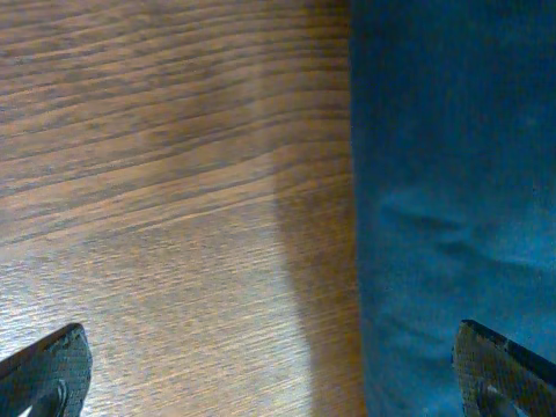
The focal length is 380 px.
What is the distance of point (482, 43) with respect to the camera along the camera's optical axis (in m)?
0.136

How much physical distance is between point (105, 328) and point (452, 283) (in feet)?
0.466

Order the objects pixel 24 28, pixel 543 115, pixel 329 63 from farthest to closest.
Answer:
1. pixel 543 115
2. pixel 329 63
3. pixel 24 28

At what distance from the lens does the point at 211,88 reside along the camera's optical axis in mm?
122

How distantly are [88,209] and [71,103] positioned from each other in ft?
0.110

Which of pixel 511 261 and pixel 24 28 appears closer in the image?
pixel 24 28

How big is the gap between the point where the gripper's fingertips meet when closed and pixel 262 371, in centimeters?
7.0

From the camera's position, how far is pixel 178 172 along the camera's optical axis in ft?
0.416

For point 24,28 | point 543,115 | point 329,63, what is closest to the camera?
point 24,28

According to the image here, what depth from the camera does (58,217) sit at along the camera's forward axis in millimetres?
121

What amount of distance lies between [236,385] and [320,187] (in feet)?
0.290

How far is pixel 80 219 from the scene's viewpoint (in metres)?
0.123

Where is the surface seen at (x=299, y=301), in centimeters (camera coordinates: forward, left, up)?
(15.2, -0.9, -3.8)

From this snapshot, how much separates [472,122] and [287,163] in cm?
7.4

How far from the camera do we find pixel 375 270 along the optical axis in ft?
0.503

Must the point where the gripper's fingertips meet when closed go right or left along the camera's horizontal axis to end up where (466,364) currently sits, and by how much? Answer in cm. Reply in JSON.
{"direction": "right", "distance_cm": 4.7}

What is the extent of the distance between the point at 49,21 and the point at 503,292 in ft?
0.673

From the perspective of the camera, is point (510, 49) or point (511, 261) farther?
point (511, 261)

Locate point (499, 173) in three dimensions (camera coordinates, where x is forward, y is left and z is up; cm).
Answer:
(15.5, -9.2, 1.5)

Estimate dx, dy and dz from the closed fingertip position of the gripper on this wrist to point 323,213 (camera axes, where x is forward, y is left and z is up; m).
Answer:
(0.049, -0.019, 0.032)

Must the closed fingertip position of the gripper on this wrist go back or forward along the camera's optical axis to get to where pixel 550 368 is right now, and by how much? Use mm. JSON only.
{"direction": "back", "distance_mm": 28}

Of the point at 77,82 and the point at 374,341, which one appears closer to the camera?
the point at 77,82

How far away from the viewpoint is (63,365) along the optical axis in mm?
83

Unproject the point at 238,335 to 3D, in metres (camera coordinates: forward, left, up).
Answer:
(0.149, 0.016, -0.050)

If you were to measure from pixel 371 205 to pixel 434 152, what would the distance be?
32 millimetres

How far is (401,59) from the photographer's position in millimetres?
131

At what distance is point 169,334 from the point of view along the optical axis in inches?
5.56
